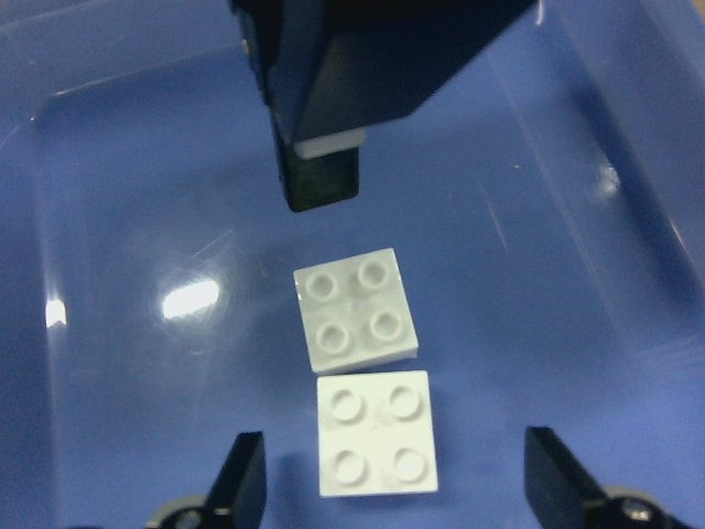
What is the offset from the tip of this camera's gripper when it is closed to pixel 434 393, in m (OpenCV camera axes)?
(0.013, -0.017, 0.002)

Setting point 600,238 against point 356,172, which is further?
point 600,238

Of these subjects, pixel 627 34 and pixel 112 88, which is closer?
pixel 627 34

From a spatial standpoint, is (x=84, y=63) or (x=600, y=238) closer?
(x=600, y=238)

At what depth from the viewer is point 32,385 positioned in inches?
6.64

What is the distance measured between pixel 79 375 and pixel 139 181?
7.3 centimetres

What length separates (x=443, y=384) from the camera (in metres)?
0.16

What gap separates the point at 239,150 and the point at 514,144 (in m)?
0.10

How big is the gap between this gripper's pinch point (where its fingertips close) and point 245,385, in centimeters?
5.1

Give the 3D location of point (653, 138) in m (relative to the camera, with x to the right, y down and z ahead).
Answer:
(0.103, -0.043, 0.176)

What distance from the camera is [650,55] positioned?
0.561 feet

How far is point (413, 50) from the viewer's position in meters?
0.06

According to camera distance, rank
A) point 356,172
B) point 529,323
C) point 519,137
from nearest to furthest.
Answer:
1. point 356,172
2. point 529,323
3. point 519,137

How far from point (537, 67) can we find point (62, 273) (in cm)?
19.3

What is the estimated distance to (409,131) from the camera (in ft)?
0.63

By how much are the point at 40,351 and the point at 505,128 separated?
182 mm

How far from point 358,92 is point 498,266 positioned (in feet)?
0.37

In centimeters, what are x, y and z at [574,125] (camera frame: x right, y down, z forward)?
(8.1, -5.1, 18.9)

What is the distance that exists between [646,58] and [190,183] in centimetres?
16.6

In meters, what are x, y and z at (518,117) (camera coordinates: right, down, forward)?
(0.061, -0.055, 0.191)

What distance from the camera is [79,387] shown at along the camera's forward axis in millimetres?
170

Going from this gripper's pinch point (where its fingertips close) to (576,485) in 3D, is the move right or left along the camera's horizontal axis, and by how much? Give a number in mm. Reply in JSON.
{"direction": "right", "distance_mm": 37}

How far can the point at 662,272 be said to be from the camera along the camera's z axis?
170 mm

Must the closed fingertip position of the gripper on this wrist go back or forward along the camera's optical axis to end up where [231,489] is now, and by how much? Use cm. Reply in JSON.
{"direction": "back", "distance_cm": 4.5}

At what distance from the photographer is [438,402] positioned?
0.16 metres

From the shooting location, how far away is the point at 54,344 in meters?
0.17

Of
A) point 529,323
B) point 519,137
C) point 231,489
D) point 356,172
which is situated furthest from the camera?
point 519,137
